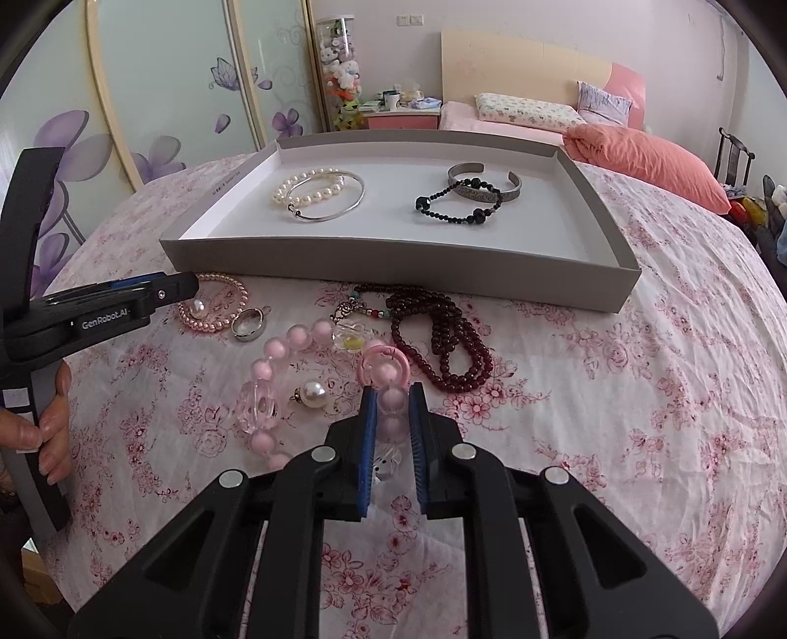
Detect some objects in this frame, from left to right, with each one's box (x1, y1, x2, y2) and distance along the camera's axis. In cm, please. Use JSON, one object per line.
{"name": "gray shallow box", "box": [160, 130, 640, 312], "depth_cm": 19.0}
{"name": "silver ring", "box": [231, 307, 265, 342], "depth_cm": 16.8}
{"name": "white pearl bracelet", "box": [272, 168, 344, 207], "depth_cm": 24.6}
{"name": "pearl pendant", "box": [290, 379, 329, 408], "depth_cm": 12.4}
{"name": "dark red bead necklace", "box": [351, 284, 493, 393], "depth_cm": 14.9}
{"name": "black bead bracelet", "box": [415, 177, 503, 224], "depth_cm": 19.9}
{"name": "silver bangle", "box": [448, 162, 521, 203], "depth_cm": 22.6}
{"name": "white patterned pillow", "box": [476, 93, 585, 133], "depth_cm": 121.8}

